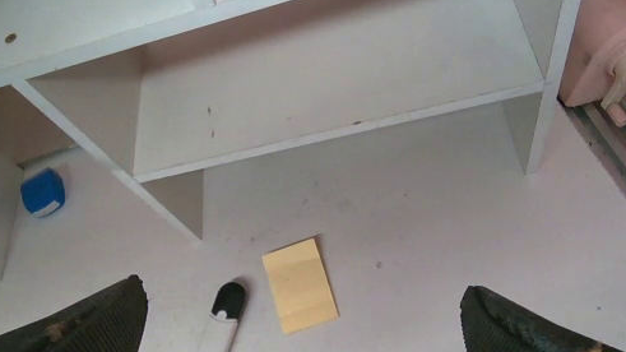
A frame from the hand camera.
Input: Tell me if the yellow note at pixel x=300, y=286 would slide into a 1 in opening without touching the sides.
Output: no
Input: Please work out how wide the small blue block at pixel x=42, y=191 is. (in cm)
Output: about 5 cm
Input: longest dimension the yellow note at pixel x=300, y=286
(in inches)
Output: about 3 in
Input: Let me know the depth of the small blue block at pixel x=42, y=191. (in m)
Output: about 0.57 m
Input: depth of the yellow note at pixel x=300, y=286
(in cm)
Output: about 45 cm
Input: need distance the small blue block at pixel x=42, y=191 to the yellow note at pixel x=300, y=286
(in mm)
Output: about 334 mm
